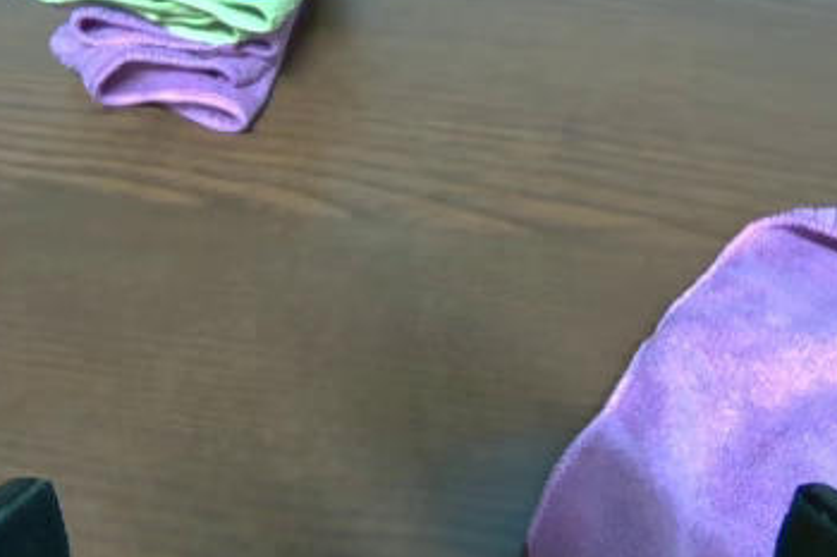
With respect to the fingers, the purple cloth @ column 147, row 68 is located on the left.
Ignoring sideways offset, the purple cloth @ column 147, row 68 is ahead of the fingertips along the tool axis by 0.28 m.
